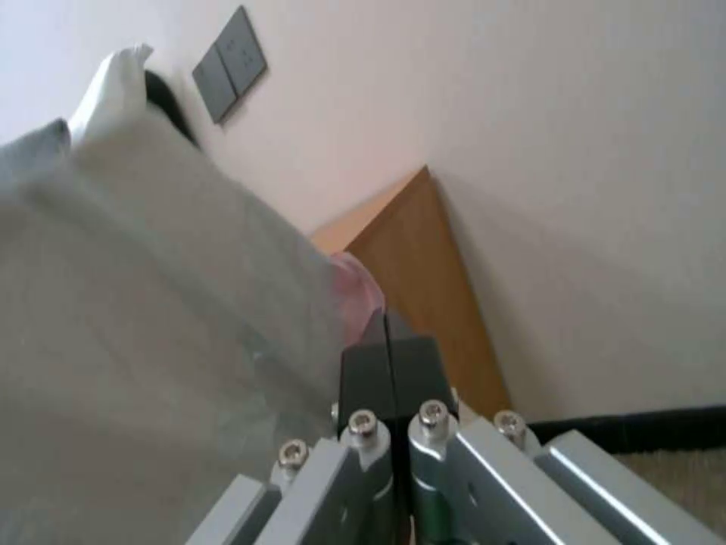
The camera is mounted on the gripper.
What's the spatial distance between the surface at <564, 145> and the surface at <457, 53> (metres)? 0.168
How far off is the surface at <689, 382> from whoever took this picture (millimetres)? 496
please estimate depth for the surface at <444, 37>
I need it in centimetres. 50.1
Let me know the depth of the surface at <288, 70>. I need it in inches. 25.0
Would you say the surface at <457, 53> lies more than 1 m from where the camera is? nope
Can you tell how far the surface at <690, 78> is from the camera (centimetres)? 39.5
